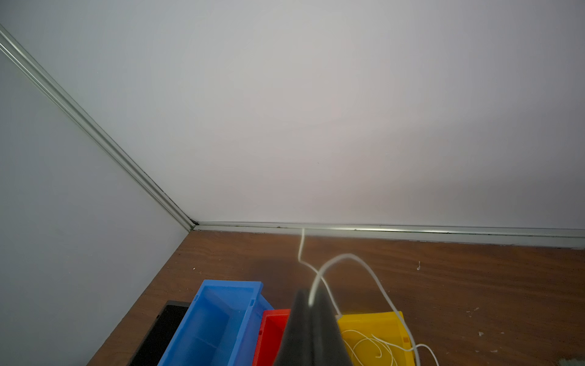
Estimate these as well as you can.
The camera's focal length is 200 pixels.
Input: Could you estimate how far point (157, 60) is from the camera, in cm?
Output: Roughly 39.9 centimetres
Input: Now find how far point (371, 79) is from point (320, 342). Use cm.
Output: Roughly 33.3 centimetres
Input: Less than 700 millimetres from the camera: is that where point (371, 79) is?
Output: Yes
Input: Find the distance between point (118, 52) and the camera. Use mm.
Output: Roughly 413 millimetres
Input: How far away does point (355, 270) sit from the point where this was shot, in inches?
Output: Roughly 18.8 inches
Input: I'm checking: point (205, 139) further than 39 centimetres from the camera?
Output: Yes
